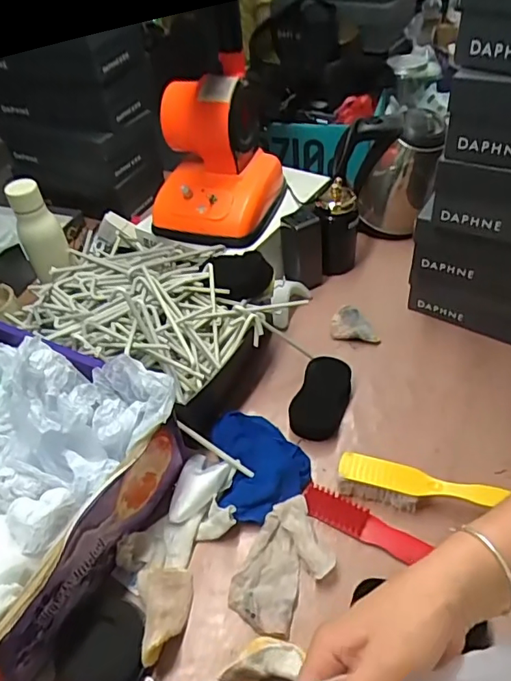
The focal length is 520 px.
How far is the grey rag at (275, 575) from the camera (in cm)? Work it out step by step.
Endpoints: (304, 497), (230, 608)
Physical size ≈ 14.9 cm
Apparent size = sqrt((304 - 230)^2 + (608 - 497)^2) = 133 px
Depth = focal length * physical size / apparent size = 520 * 14.9 / 133 = 58.3 cm
